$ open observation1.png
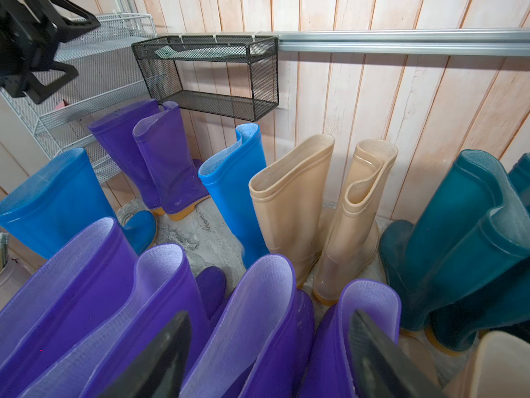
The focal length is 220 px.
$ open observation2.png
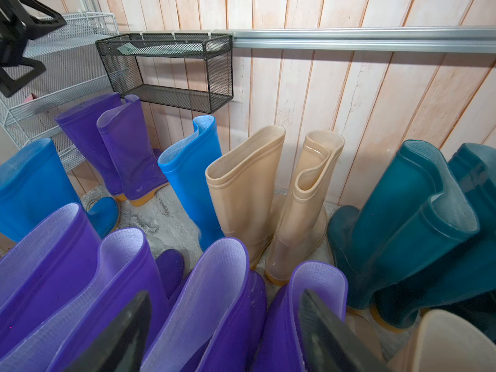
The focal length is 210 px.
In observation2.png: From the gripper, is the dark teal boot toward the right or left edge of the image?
right
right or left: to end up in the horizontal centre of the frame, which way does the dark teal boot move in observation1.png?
left
